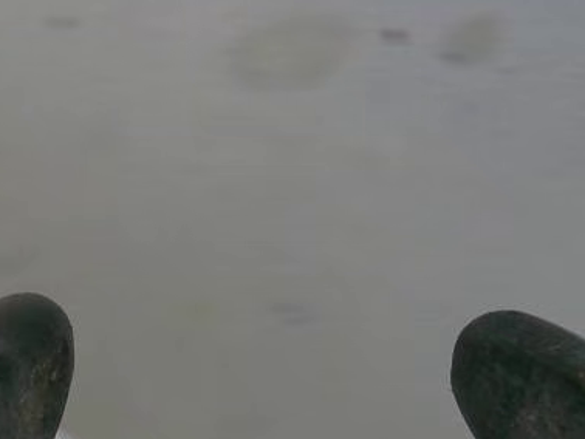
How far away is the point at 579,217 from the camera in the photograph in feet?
1.067

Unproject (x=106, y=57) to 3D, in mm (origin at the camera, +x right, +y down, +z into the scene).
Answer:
(-119, -103, 401)

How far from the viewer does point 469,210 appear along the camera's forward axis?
344 mm

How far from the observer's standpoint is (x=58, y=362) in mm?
89

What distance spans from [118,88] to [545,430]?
1.215 feet

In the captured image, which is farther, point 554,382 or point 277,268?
point 277,268

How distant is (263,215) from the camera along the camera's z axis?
15.35 inches

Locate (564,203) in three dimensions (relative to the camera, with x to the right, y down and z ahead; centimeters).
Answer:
(13.2, -0.7, 32.6)

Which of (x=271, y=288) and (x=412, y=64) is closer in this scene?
(x=412, y=64)

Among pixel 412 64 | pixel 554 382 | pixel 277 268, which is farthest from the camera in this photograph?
pixel 277 268

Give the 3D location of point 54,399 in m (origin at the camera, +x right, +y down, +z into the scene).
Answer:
(-0.035, 0.027, 0.089)

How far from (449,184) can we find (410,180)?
2.0 centimetres

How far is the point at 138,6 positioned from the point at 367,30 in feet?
0.462

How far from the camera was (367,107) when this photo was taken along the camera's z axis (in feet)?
1.143

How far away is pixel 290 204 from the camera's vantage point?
0.382 m

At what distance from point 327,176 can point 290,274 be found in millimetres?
67

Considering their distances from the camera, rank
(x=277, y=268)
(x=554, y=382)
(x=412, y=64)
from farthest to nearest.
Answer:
1. (x=277, y=268)
2. (x=412, y=64)
3. (x=554, y=382)

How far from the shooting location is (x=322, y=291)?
1.276ft

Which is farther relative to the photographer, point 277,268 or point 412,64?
point 277,268

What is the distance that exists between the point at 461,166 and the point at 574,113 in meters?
0.055

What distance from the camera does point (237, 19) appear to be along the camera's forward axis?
1.186 ft

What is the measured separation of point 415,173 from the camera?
0.349 meters

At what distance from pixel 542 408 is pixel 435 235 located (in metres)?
0.276
